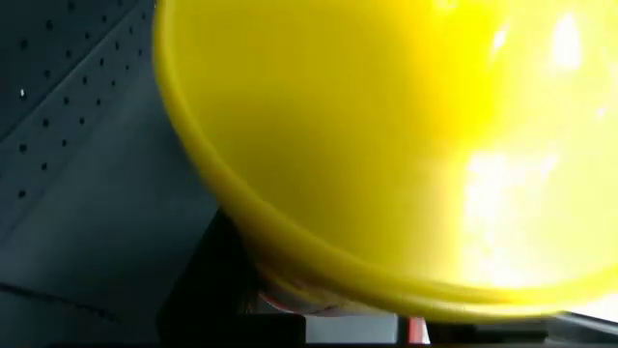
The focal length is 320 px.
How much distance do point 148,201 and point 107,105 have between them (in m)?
0.122

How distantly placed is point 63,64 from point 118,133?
67mm

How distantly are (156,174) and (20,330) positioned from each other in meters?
0.132

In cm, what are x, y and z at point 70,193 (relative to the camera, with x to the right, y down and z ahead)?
(-19.3, 1.0, 25.8)

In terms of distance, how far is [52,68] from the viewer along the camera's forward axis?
0.811ft

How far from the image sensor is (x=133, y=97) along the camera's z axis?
0.322 metres

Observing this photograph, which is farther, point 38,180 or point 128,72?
point 128,72

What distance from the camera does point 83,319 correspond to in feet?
0.691

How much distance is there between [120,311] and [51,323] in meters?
0.042

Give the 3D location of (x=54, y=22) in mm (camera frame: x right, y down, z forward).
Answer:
(-194, -121, 243)

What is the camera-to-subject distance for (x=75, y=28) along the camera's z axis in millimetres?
261

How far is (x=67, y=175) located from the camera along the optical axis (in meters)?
0.267

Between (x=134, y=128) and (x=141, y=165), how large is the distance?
0.047m

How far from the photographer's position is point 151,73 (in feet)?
1.123

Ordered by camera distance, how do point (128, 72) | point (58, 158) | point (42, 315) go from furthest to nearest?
1. point (128, 72)
2. point (58, 158)
3. point (42, 315)

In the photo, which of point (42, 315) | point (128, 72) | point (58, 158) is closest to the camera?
point (42, 315)

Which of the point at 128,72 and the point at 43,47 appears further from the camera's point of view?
the point at 128,72

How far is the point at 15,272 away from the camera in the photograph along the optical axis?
0.225 meters

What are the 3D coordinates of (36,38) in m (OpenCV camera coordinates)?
(-0.197, -0.103, 0.231)

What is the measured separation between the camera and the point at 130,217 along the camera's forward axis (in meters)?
0.250

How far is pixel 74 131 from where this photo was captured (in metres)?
0.276

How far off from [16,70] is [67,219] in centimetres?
11.1

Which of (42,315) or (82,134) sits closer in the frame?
(42,315)
